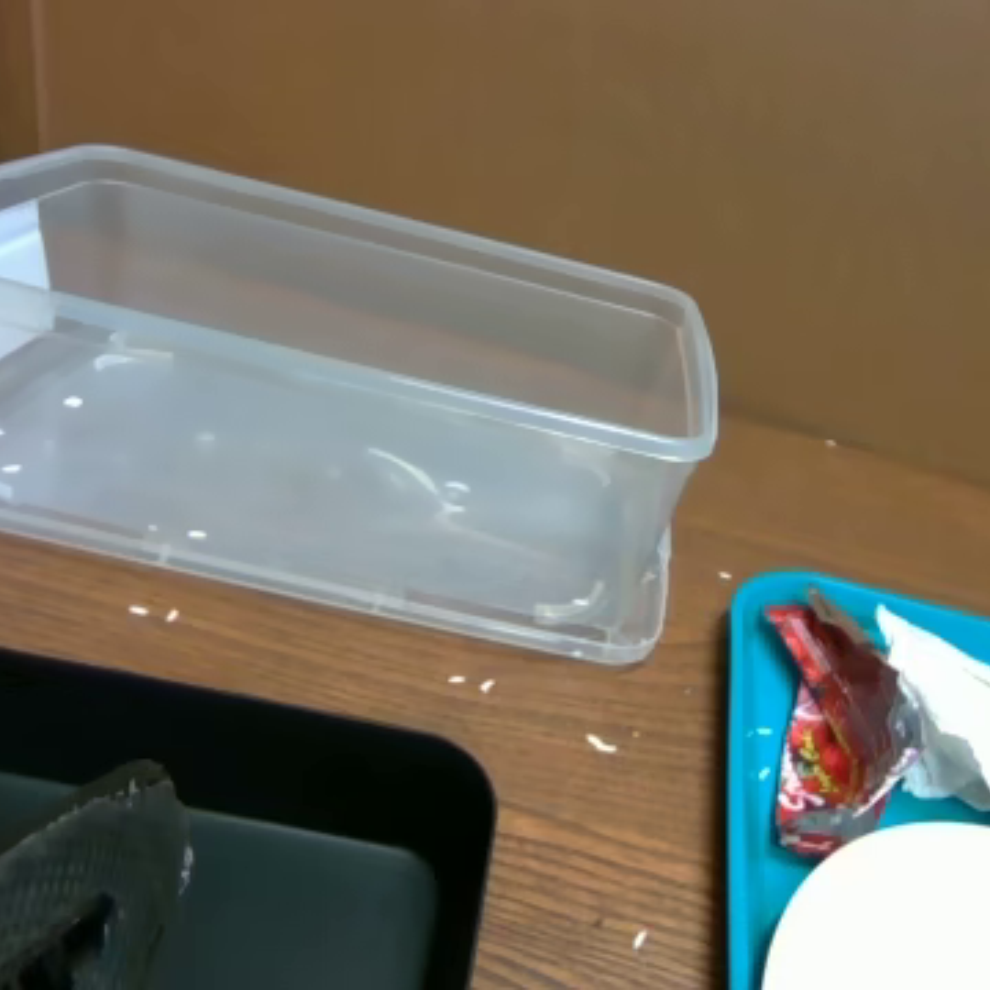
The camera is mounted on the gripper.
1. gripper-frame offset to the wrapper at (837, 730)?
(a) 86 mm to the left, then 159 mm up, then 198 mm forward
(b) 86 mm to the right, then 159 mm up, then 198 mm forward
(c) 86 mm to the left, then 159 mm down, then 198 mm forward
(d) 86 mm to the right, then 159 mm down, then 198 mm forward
d
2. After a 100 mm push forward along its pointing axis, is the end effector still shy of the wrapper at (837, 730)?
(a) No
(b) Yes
b
